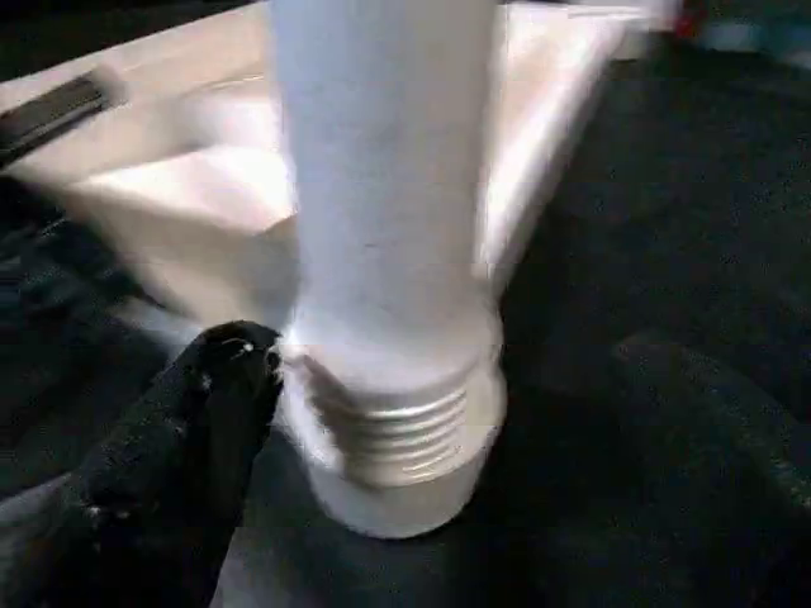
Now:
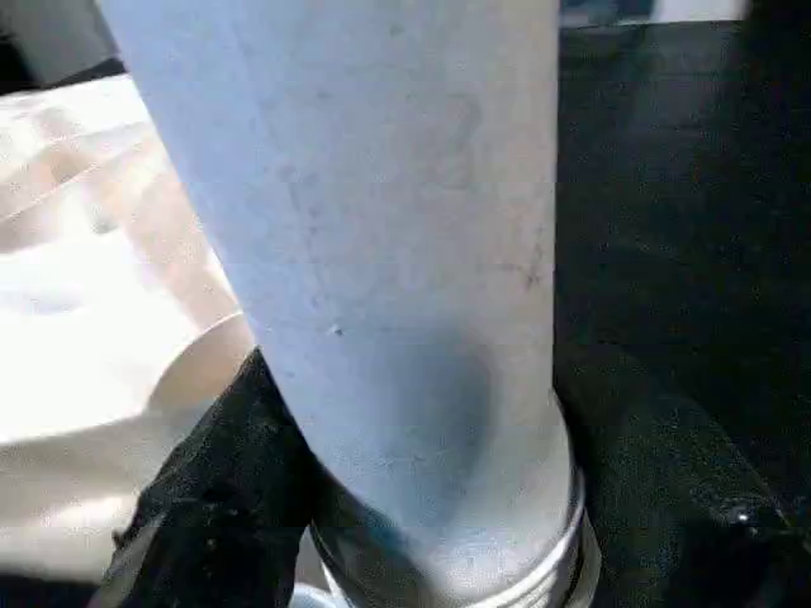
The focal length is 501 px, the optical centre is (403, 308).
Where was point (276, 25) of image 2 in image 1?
out of view
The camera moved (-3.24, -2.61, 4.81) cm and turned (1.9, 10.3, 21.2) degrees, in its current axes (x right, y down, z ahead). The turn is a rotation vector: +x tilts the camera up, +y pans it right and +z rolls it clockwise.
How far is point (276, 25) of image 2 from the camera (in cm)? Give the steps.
In image 1: out of view, so can't triangulate
Estimated depth ≈ 4.2 cm
